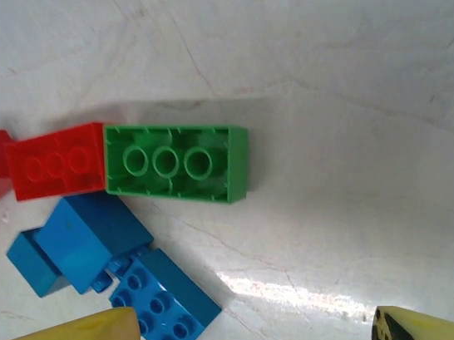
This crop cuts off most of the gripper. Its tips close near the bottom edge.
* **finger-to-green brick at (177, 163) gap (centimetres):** 7.6
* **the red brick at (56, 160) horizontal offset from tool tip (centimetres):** left by 10.1
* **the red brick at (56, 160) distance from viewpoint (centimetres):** 16.6
